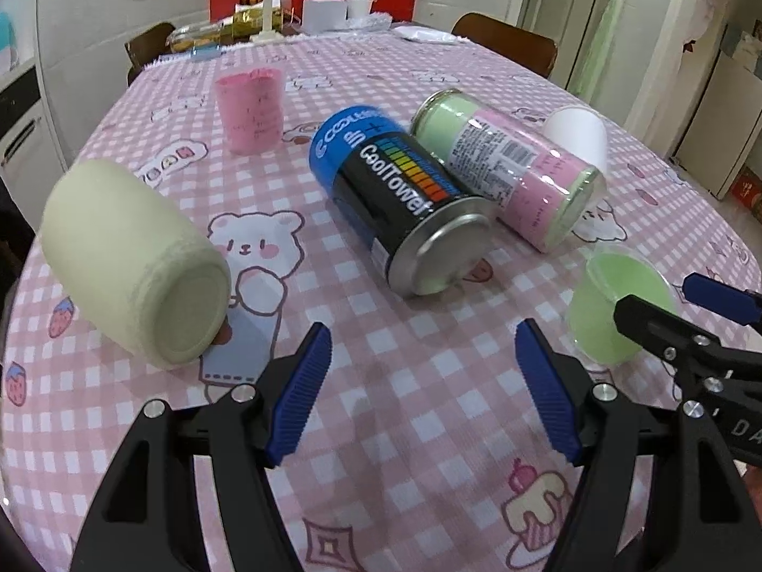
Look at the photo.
Looking at the picture, what's the actual width of the blue-and-black CoolTower can? A rough figure will do. Write numbers in words.
=> fifty-four millimetres
What's the range from the camera to the light green cup near (614, 275)? A rough figure will do. Write numbers in words.
=> one hundred sixty-seven millimetres
For this image, determine the depth of the blue-and-black CoolTower can. A rough figure will do. Write numbers in words.
=> one hundred thirty-seven millimetres
Based on this photo, what's the distance between the light green cup near (614, 275) and the pink cup near (250, 98)? A rough figure will do. Write numbers in words.
=> two hundred eighty-four millimetres
